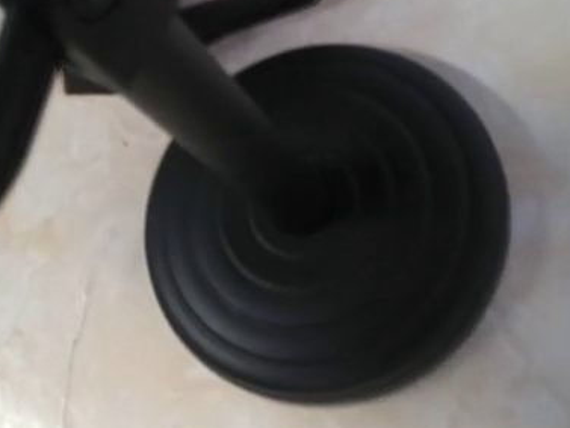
**The spot at pixel (467, 359): less than 40 cm from camera?**
yes

**Range to the spot at pixel (508, 79)?**
I'd estimate 23.4 cm.

**Quick one: the spot at pixel (375, 238) or the spot at pixel (216, 76), which is farther out from the camera?**
It's the spot at pixel (375, 238).

**hey which is further back, the spot at pixel (439, 185) or the spot at pixel (151, 94)**
The spot at pixel (439, 185) is more distant.

**distance from camera to the spot at pixel (133, 403)?**
It's roughly 24.1 cm from the lens.

